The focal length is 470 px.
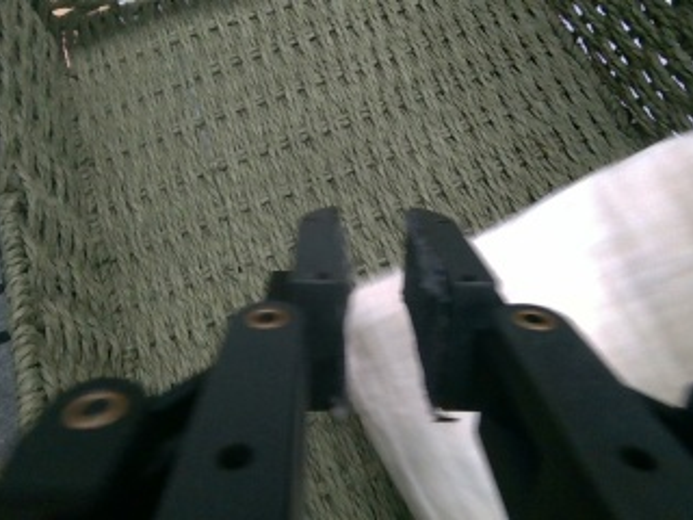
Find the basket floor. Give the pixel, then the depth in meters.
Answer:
(208, 128), 0.227 meters

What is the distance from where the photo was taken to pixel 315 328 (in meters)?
0.08

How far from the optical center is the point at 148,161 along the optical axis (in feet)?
0.73

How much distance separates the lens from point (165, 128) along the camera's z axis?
22.8 centimetres

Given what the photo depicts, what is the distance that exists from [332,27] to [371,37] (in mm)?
22

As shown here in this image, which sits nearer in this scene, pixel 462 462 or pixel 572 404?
pixel 572 404

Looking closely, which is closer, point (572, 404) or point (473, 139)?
point (572, 404)

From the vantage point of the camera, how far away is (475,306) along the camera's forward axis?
8.2 cm

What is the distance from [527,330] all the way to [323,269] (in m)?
0.04

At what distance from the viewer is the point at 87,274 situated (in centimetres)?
18.5

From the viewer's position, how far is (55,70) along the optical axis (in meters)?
0.22

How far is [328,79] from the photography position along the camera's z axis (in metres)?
0.23

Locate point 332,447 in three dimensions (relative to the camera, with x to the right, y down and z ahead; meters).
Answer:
(-0.005, 0.071, 0.177)

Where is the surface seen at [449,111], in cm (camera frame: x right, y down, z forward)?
(4.9, -7.1, 22.5)

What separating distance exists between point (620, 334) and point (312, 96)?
17.0 centimetres

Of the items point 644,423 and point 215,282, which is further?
point 215,282

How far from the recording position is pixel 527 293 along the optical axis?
17.5 cm
